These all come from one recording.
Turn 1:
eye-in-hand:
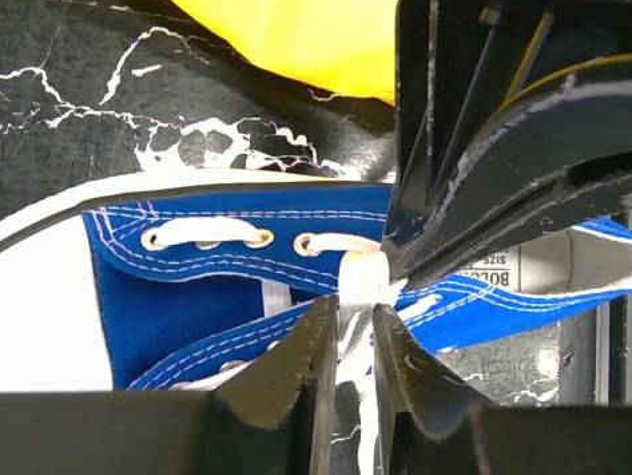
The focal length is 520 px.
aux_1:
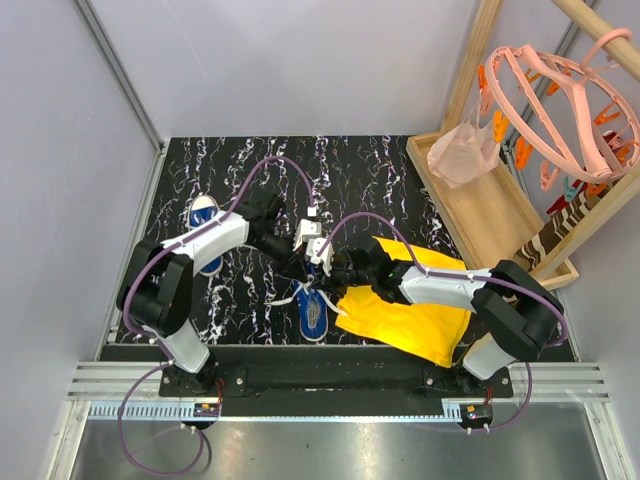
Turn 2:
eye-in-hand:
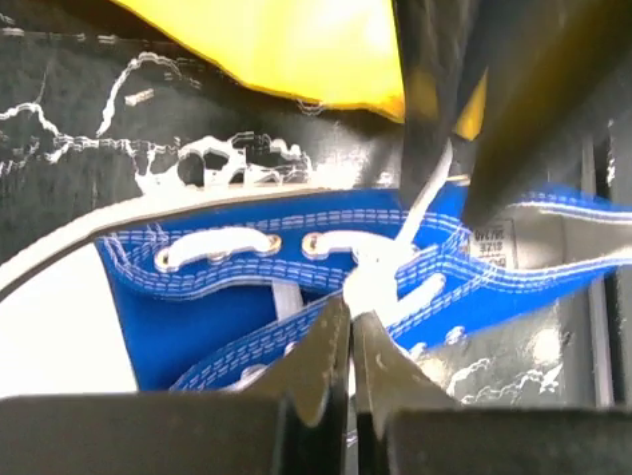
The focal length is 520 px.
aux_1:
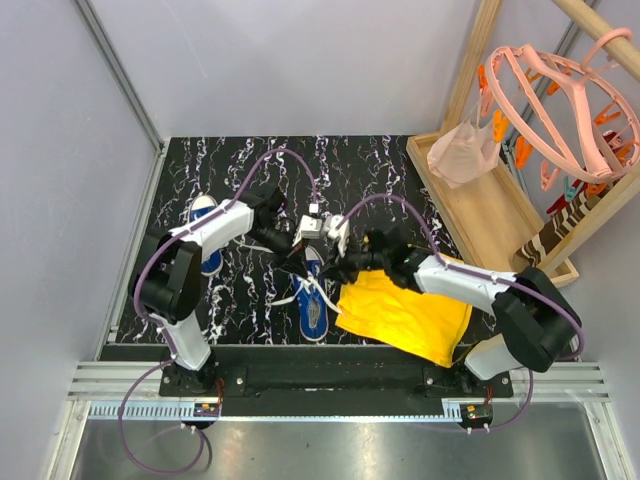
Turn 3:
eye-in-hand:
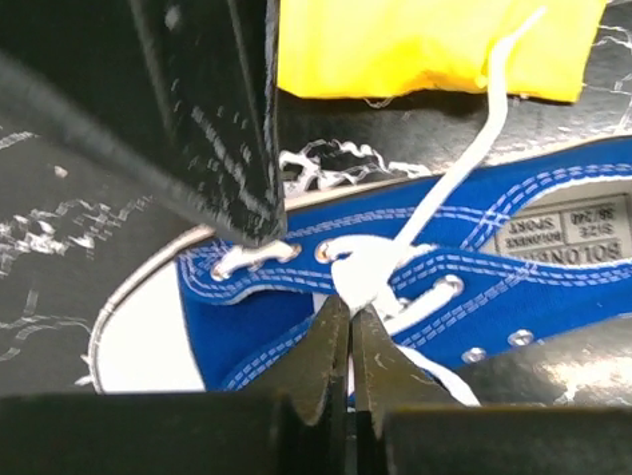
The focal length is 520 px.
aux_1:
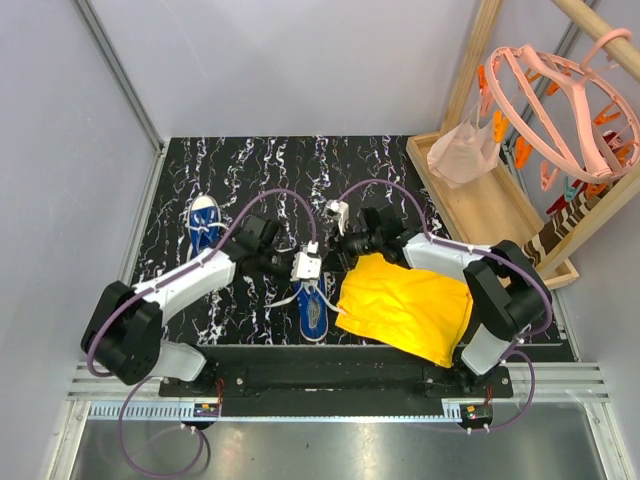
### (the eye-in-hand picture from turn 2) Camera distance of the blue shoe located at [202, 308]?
17.7 centimeters

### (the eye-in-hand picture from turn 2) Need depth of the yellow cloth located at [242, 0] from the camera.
20.4 centimeters

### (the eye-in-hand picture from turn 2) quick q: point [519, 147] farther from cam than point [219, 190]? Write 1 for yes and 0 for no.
0

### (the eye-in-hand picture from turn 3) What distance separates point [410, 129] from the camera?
22.4 centimeters

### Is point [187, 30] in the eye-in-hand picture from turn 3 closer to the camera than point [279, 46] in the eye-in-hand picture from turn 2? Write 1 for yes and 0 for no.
1

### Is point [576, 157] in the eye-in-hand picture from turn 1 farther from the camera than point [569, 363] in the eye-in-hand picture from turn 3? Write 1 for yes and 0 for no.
0

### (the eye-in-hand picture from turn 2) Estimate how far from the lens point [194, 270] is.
17.1 centimeters

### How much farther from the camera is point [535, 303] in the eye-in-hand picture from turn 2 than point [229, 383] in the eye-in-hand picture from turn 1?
12.1 centimeters

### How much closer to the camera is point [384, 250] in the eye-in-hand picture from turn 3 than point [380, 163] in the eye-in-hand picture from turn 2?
8.3 centimeters

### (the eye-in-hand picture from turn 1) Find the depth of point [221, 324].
16.9 centimeters

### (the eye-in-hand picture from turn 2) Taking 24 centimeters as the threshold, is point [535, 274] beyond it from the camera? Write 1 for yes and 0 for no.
0

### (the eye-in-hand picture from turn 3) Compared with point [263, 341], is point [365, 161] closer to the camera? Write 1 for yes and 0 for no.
0

